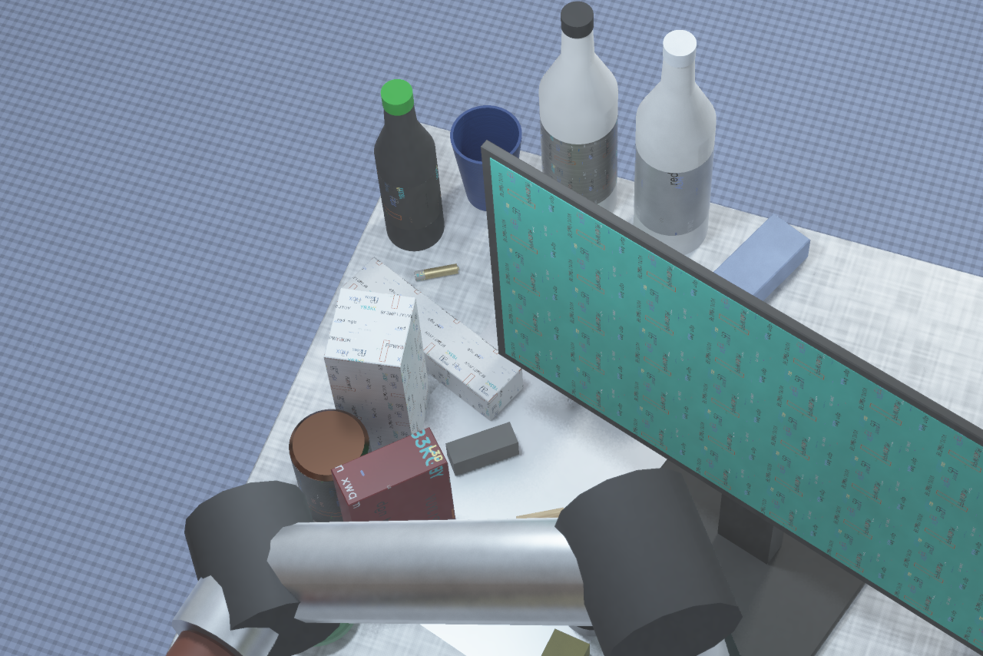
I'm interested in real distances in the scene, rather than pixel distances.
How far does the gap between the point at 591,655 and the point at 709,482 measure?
7.80 inches

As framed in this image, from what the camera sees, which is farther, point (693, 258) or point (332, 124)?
point (332, 124)

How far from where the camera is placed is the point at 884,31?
128.19 inches

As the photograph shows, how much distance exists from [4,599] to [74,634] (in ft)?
0.368

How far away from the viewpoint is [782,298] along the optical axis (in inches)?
83.76

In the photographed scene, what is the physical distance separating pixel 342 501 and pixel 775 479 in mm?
379

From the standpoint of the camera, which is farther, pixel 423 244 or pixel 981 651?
pixel 423 244

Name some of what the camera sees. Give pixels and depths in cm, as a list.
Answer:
- monitor (743, 419): 175.4 cm

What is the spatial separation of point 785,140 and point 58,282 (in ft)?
3.568

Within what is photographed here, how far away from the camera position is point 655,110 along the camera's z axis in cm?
198.4

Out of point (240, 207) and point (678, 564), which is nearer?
point (678, 564)

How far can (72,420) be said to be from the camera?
9.766 feet

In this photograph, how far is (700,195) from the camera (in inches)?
81.84

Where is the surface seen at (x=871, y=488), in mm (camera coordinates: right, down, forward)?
(304, 129, 1703)

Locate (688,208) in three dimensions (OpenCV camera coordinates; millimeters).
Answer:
(193, -117, 2086)

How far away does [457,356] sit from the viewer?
206.4 cm

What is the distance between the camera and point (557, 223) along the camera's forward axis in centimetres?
170.3

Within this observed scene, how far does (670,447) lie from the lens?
1888mm
